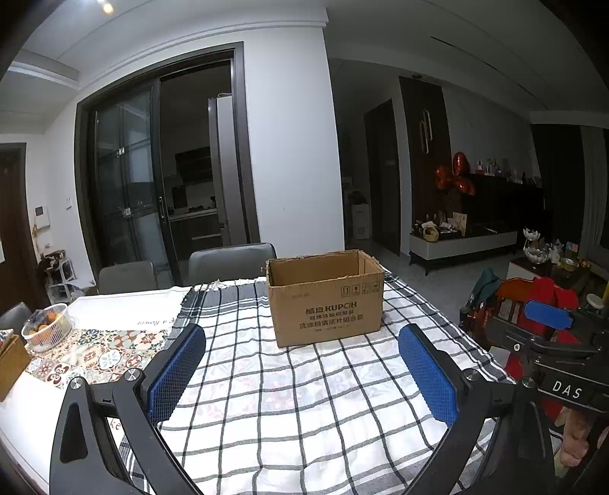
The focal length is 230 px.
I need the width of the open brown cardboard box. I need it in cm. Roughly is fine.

23 centimetres

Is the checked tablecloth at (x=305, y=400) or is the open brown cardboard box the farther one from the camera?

the open brown cardboard box

